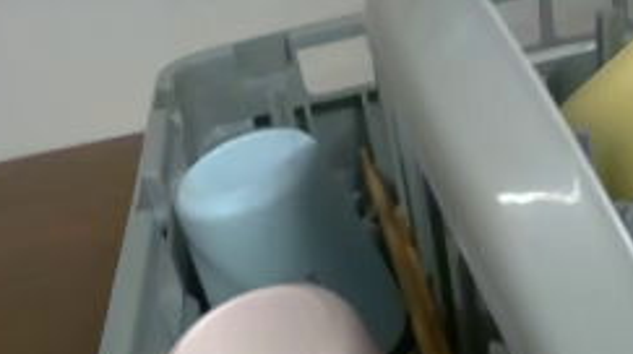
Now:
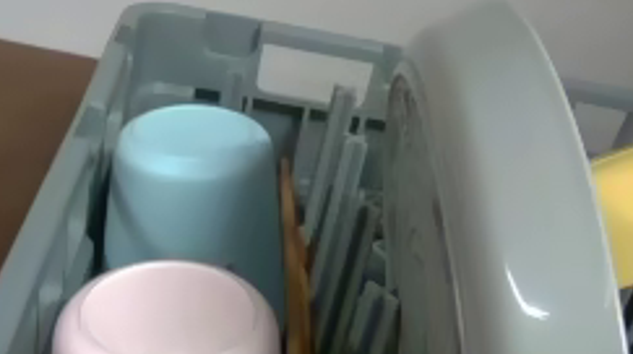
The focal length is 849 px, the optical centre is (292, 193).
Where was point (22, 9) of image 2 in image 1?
[87, 109]
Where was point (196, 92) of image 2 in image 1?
[254, 121]
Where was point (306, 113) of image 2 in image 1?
[364, 97]
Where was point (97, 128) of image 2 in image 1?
[160, 196]
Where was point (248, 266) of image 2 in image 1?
[331, 269]
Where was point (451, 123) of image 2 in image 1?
[399, 72]
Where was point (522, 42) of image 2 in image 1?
out of view
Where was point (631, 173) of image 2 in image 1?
out of view
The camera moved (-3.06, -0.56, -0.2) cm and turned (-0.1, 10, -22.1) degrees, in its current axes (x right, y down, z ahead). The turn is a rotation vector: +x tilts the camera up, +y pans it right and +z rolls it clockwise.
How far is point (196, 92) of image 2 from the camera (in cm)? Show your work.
Match in image 1: (254, 121)
Lens distortion: small
Without the rotation = (254, 121) rotated by (0.1, -10, 22.1) degrees = (138, 80)
Disparity in x = 138 - 196 = -58 px
Pixels from centre = 138 - 292 = -154 px
Depth = (focal length * move right - pixels from centre * move ahead) / disparity = (849 * (-3.06) - (-154) * (-0.2)) / (-58) = (-2597.94 - 30.8) / (-58) = -2628.74 / (-58) = 45.3 cm
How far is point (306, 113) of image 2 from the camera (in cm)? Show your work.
Match in image 1: (364, 97)
Lens distortion: small
Without the rotation = (364, 97) rotated by (0.1, -10, 22.1) degrees = (250, 102)
Disparity in x = 250 - 306 = -56 px
Pixels from centre = 250 - 292 = -42 px
Depth = (focal length * move right - pixels from centre * move ahead) / disparity = (849 * (-3.06) - (-42) * (-0.2)) / (-56) = (-2597.94 - 8.4) / (-56) = -2606.34 / (-56) = 46.5 cm
